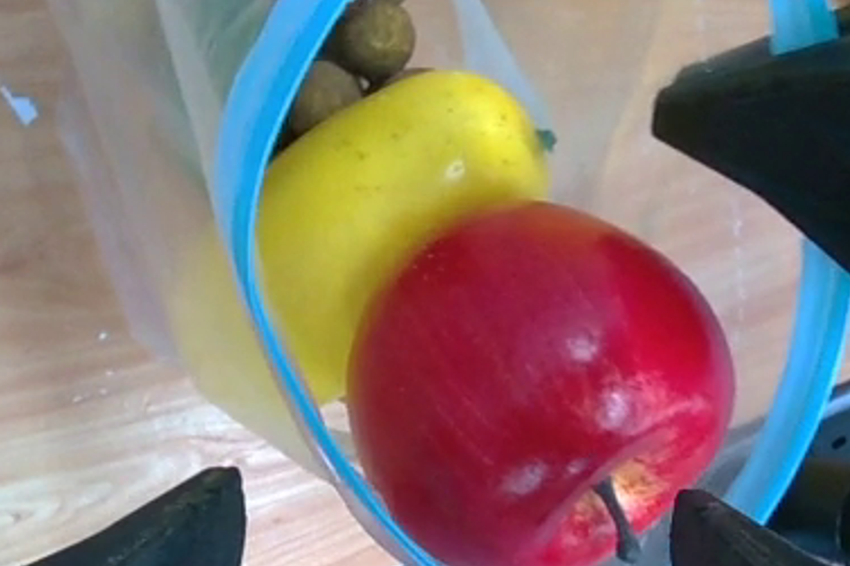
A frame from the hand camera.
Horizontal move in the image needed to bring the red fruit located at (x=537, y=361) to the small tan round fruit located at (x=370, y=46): left.
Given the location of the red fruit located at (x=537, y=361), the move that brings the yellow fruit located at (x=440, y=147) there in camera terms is 1.8cm right, 4.9cm down and 3.9cm back.
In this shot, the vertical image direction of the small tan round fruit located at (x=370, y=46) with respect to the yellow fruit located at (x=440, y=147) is up.
